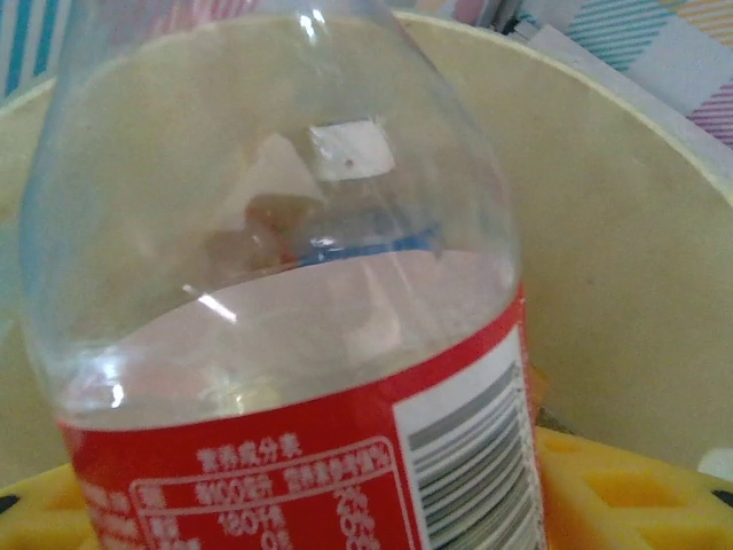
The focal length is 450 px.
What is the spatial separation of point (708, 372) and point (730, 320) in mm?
20

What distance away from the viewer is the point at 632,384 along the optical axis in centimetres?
17.2

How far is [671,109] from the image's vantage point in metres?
0.521

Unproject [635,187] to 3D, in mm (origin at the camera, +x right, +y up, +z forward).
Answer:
(90, 29, 146)

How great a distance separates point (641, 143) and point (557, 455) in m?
0.110

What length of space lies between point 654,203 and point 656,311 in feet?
0.128

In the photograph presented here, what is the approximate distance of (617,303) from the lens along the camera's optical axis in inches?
6.68

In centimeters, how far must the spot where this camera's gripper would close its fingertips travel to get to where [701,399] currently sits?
12.3

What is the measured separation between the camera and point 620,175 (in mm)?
148

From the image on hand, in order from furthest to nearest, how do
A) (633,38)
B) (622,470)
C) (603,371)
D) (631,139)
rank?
(633,38)
(603,371)
(631,139)
(622,470)

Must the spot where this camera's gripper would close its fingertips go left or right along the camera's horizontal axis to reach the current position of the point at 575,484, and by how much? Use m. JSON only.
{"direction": "right", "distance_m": 0.031}

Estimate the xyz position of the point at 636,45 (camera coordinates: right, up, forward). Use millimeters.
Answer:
(312, 261, 503)

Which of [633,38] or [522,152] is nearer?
[522,152]

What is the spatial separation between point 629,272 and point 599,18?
0.486 meters

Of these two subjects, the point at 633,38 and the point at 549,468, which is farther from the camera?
the point at 633,38

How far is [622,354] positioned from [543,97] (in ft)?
0.336

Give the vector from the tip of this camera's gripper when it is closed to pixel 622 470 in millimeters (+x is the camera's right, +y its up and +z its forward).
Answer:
(40, 5, -23)

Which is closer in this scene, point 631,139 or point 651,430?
point 631,139

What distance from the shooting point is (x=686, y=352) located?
0.489 ft

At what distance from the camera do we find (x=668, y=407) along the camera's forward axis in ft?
0.518

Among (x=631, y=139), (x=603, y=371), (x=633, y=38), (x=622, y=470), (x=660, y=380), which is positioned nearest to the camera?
(x=622, y=470)

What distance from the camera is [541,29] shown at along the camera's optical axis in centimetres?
54.2

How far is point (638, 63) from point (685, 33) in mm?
54

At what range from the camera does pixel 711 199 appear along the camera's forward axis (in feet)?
0.428

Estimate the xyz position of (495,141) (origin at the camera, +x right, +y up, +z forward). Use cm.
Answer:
(5.1, 5.1, 16.9)

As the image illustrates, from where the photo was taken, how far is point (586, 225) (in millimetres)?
168

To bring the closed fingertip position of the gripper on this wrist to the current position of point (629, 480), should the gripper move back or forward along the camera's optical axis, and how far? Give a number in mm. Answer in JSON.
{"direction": "back", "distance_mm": 23}
